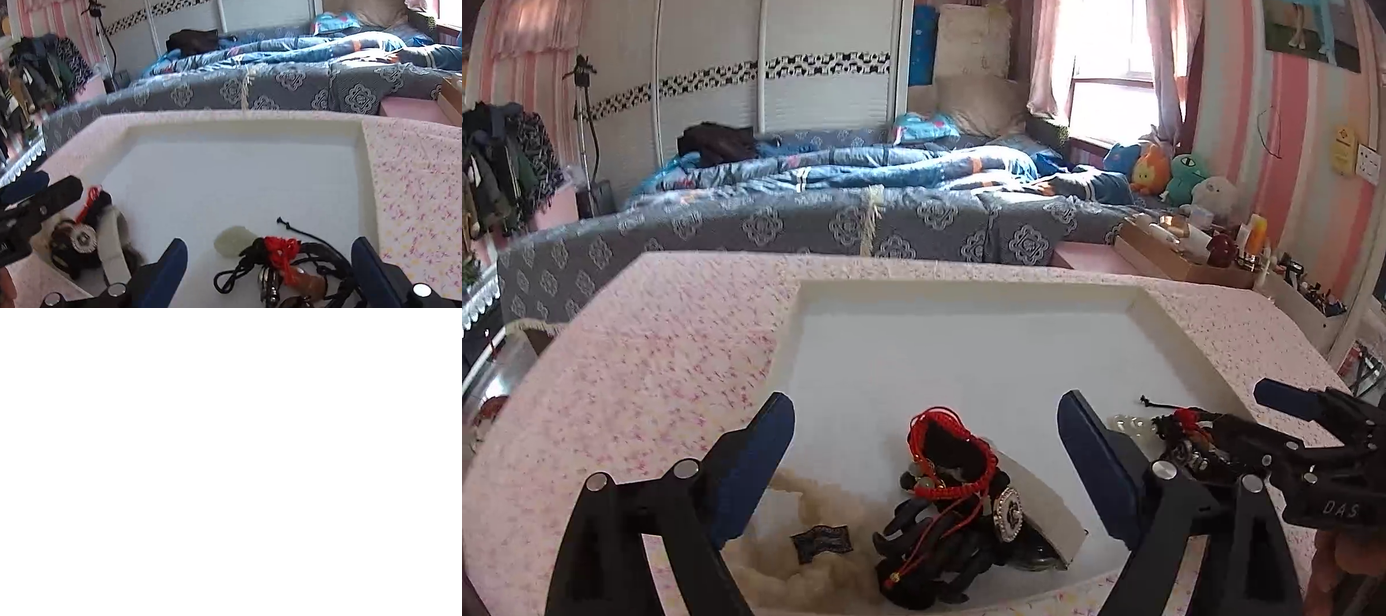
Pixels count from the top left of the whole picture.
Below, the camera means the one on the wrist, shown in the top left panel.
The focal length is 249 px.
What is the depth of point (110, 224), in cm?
17.2
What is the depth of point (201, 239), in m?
0.201
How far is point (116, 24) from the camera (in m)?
2.447
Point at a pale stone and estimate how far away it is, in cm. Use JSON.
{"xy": [233, 240], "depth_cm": 19.6}
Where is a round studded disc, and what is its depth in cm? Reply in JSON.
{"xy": [82, 238], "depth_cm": 15.4}
